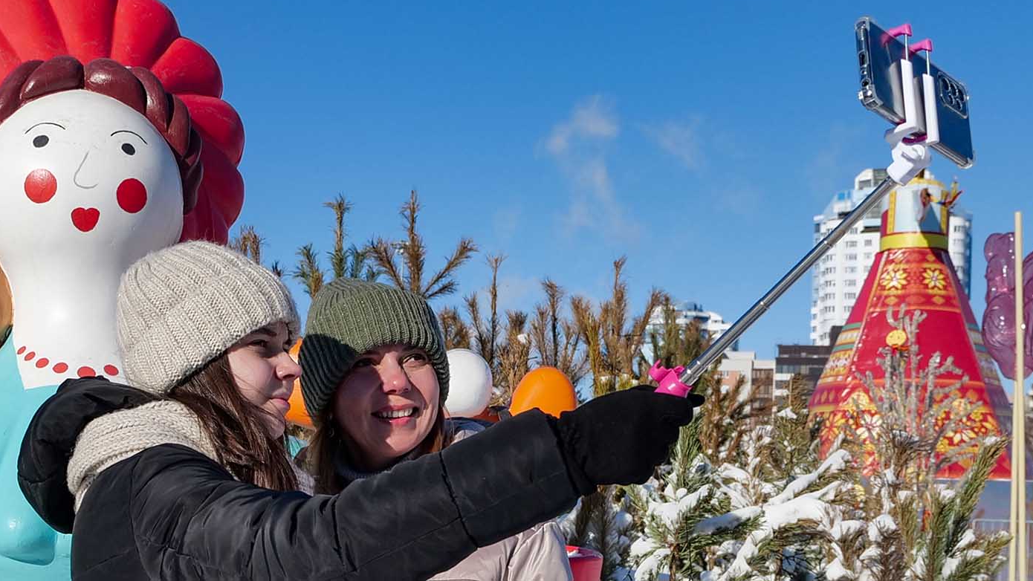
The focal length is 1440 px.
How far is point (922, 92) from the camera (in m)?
3.088
